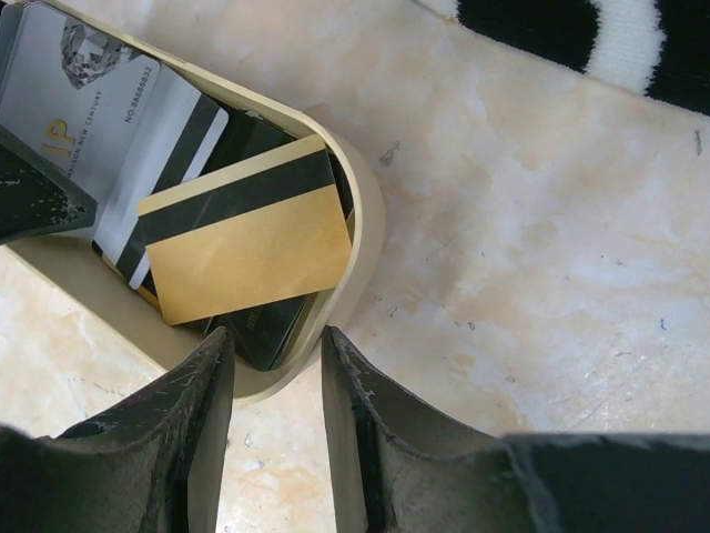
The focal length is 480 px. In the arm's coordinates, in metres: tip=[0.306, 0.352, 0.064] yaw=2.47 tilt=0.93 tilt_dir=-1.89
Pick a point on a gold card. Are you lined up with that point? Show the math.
Gold card: pixel (252, 245)
Going straight down, the gripper lands at: (327, 319)
Error right in the picture: about -0.022 m
Error up in the picture: about 0.029 m
Picture right, in the arm's axes = (cos(yaw), sin(yaw)) = (cos(2.47), sin(2.47)) = (-0.783, 0.622)
Picture up, in the arm's axes = (-sin(yaw), cos(yaw)) = (-0.622, -0.783)
Move = error right * picture right + error up * picture up = -0.022 * (-0.783, 0.622) + 0.029 * (-0.622, -0.783) = (-0.001, -0.036) m
Target = tip + move = (0.306, 0.352) + (-0.001, -0.036) = (0.305, 0.316) m
Distance to move = sqrt((-0.001)^2 + (-0.036)^2) = 0.036 m
Lined up (within 0.02 m)? 0.036 >= 0.02, so no
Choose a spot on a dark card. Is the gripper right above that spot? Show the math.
Dark card: pixel (263, 328)
Going straight down, the gripper lands at: (327, 319)
Error right in the picture: about -0.020 m
Error up in the picture: about -0.002 m
Picture right, in the arm's axes = (cos(yaw), sin(yaw)) = (cos(2.47), sin(2.47)) = (-0.783, 0.622)
Picture up, in the arm's axes = (-sin(yaw), cos(yaw)) = (-0.622, -0.783)
Move = error right * picture right + error up * picture up = -0.020 * (-0.783, 0.622) + (-0.002) * (-0.622, -0.783) = (0.017, -0.011) m
Target = tip + move = (0.306, 0.352) + (0.017, -0.011) = (0.323, 0.341) m
Distance to move = sqrt(0.017^2 + (-0.011)^2) = 0.02025 m
Lined up (within 0.02 m)? 0.02025 >= 0.02, so no
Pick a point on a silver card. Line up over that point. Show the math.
Silver card: pixel (87, 111)
Going straight down, the gripper lands at: (327, 319)
Error right in the picture: about -0.094 m
Error up in the picture: about 0.085 m
Picture right, in the arm's axes = (cos(yaw), sin(yaw)) = (cos(2.47), sin(2.47)) = (-0.783, 0.622)
Picture up, in the arm's axes = (-sin(yaw), cos(yaw)) = (-0.622, -0.783)
Move = error right * picture right + error up * picture up = -0.094 * (-0.783, 0.622) + 0.085 * (-0.622, -0.783) = (0.021, -0.125) m
Target = tip + move = (0.306, 0.352) + (0.021, -0.125) = (0.327, 0.227) m
Distance to move = sqrt(0.021^2 + (-0.125)^2) = 0.127 m
Lined up to begin with (within 0.02 m)? 0.127 >= 0.02, so no
